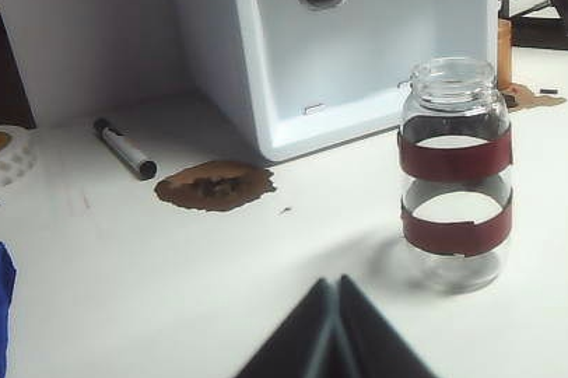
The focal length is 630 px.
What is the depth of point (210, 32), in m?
0.602
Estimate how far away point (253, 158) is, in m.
0.589
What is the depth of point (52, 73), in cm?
72.5
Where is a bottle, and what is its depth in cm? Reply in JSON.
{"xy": [453, 137], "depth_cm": 34.3}
